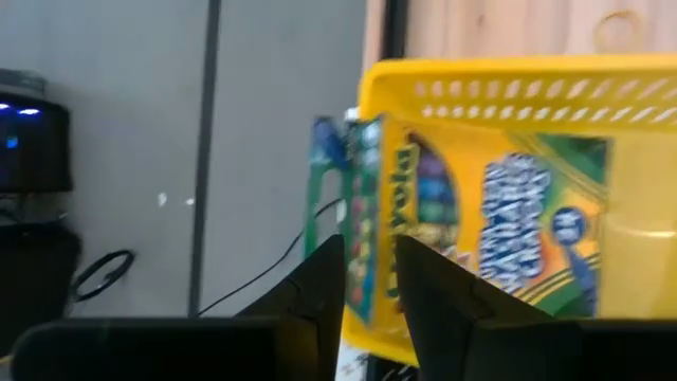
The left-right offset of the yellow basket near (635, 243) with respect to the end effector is 5in to the right.
